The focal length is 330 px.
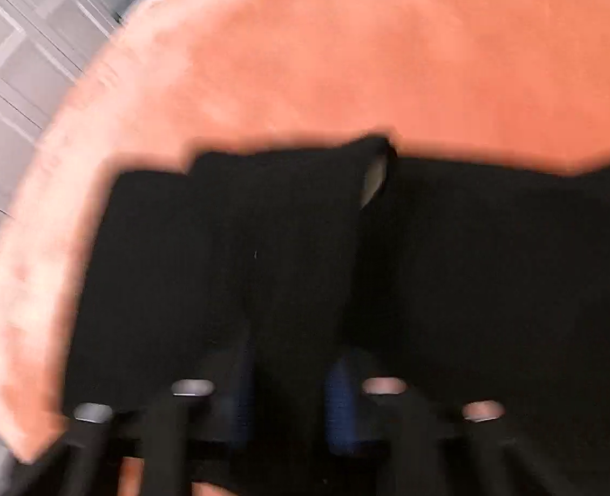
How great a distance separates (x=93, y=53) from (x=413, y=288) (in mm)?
1904

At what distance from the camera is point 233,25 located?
408 mm

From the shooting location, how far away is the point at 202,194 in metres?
0.211

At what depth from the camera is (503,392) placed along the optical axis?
12.5 cm

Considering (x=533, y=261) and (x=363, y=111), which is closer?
(x=533, y=261)

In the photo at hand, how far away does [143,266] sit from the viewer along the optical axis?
200 millimetres

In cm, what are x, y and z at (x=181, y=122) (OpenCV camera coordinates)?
(-13.7, -14.0, 33.4)

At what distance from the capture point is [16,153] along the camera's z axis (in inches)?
36.14

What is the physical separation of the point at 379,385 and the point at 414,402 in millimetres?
13

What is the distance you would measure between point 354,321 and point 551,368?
0.106 m

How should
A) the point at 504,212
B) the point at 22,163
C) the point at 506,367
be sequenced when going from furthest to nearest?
the point at 22,163 > the point at 504,212 > the point at 506,367

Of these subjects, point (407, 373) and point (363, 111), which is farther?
point (363, 111)

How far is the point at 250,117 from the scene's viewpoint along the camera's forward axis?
28.6 cm

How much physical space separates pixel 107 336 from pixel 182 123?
9.65 inches

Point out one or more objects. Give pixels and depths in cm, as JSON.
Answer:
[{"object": "pants", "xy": [479, 292], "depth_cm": 14.7}]

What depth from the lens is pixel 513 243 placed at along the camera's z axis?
150 mm

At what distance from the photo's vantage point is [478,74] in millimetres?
213

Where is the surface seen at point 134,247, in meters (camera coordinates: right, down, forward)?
(-0.116, 0.000, 0.206)
